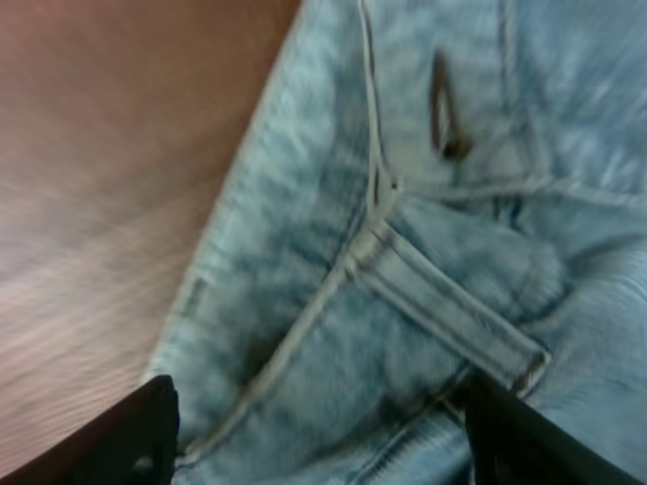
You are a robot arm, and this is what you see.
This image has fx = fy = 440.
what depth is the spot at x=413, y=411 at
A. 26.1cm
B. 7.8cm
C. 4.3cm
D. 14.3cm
D. 14.3cm
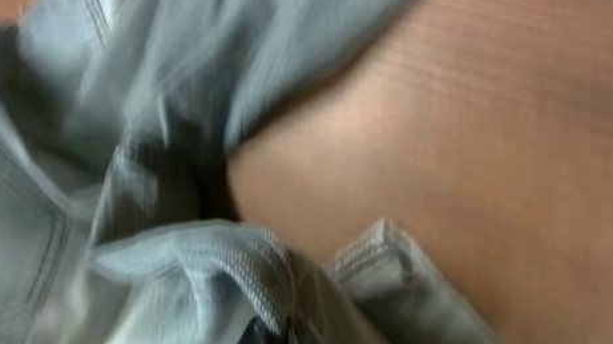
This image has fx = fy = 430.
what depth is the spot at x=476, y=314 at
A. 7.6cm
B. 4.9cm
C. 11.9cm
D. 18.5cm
D. 18.5cm
